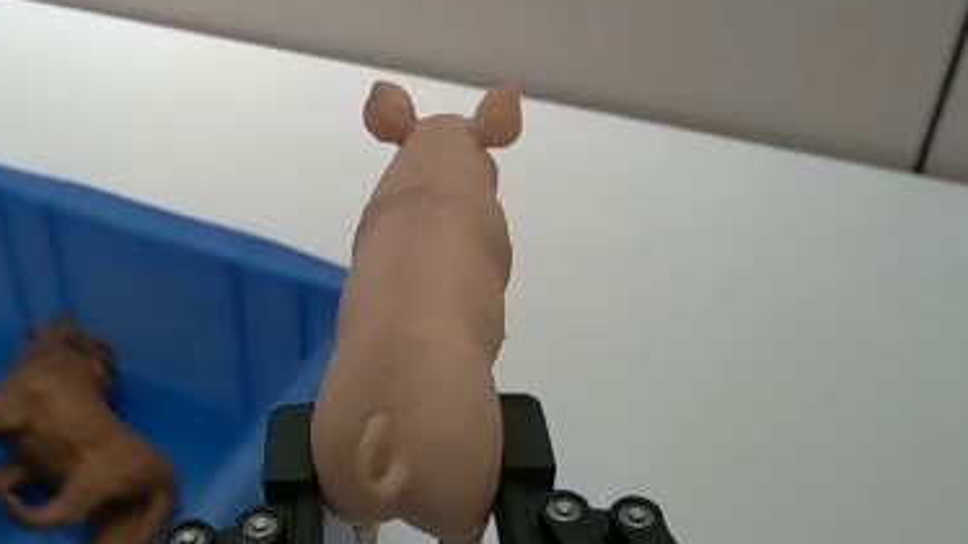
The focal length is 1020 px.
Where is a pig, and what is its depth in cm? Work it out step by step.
Pixel: (425, 330)
Edges: (338, 337), (501, 348)
Size in the image = √((501 − 338)² + (348 − 337)²) = 163 px
True size ≈ 2.5 cm
Distance from the camera = focal length × true size / size in the image = 1020 × 2.5 / 163 = 15.6 cm
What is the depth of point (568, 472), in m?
0.34
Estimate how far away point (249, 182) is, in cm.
48.5
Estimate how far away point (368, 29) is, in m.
0.59
